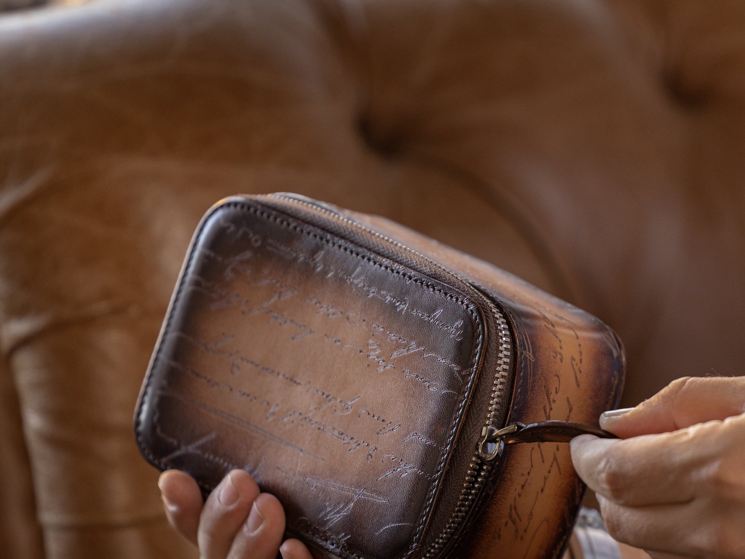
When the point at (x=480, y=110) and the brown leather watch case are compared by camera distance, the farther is the point at (x=480, y=110).
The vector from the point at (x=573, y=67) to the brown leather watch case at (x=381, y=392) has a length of 0.316 m.
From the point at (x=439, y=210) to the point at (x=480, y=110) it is 0.064 m.
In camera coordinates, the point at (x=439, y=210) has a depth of 0.709 m.
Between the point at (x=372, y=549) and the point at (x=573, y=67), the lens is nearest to the point at (x=372, y=549).
